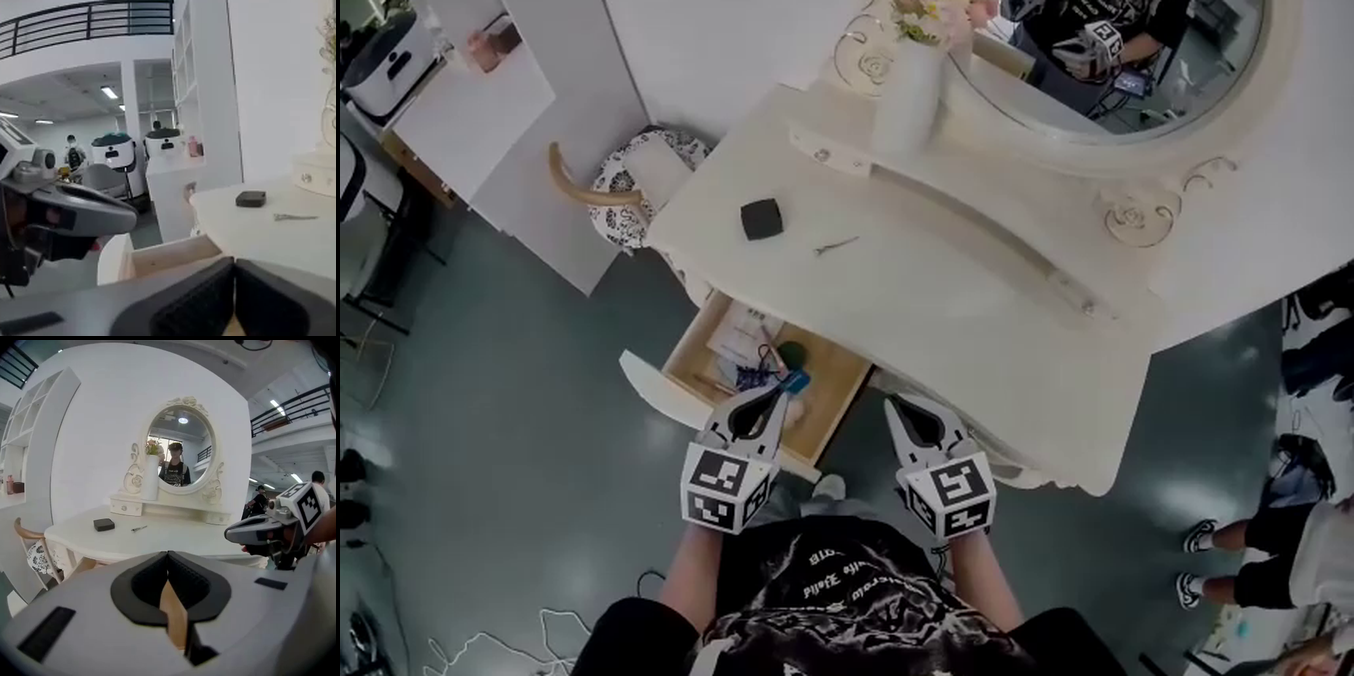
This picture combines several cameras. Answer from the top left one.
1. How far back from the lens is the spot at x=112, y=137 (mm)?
2632 mm.
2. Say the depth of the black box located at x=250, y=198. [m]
0.414 m.
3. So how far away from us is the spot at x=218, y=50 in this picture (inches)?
42.9 in.
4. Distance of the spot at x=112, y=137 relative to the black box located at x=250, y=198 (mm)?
2442 mm.
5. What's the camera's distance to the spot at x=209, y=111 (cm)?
114.5 cm.
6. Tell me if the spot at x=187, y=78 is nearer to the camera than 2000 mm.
Yep.
